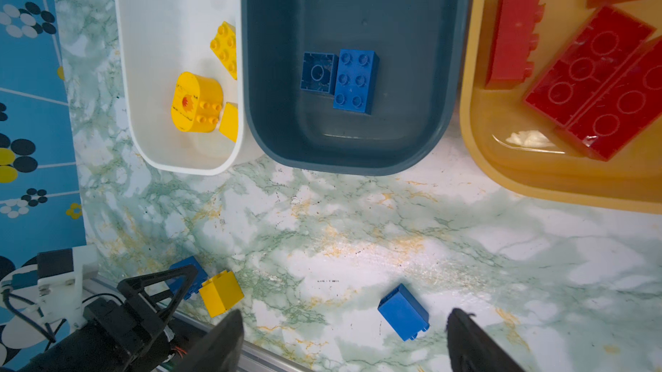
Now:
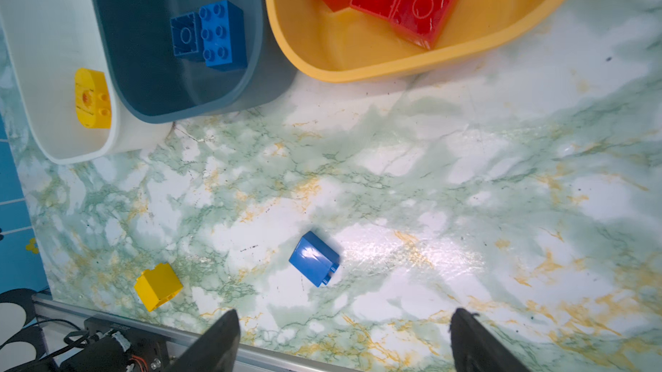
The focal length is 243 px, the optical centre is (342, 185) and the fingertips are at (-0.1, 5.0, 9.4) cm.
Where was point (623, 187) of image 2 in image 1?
out of view
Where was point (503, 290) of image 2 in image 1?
out of view
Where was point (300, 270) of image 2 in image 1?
[386, 318]
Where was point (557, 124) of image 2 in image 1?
out of view
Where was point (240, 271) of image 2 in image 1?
[312, 299]
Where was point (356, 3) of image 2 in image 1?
[531, 101]
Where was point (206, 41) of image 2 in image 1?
[340, 85]
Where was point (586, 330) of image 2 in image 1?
out of view
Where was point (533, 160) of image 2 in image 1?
out of view
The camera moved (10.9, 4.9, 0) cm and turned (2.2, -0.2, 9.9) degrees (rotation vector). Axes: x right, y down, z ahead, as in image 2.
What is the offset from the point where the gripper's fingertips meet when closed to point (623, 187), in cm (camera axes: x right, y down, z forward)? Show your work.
Same point in image 1: out of view, so can't triangulate
Depth ≈ 15.4 cm
Right of the camera = (x − centre x) × depth / focal length = (623 − 342) × 15.4 / 243 = 17.8 cm
Down from the camera = (y − centre y) × depth / focal length = (187 − 185) × 15.4 / 243 = 0.1 cm
Offset = (right, down, depth) − fingertips = (17.8, 0.1, 15.4) − (-0.1, 5.0, 9.4) = (17.9, -4.9, 6.0) cm
Would the fingertips close on that exact spot? no
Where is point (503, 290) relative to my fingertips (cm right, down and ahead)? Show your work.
Same point in image 1: out of view, so can't triangulate
Depth ≈ 18.8 cm
Right of the camera ≈ 12.4 cm
Down from the camera ≈ 7.6 cm
Offset = (right, down, depth) − fingertips = (12.4, 7.6, 18.8) − (-0.1, 5.0, 9.4) = (12.5, 2.6, 9.4) cm
Would the fingertips close on that exact spot? no
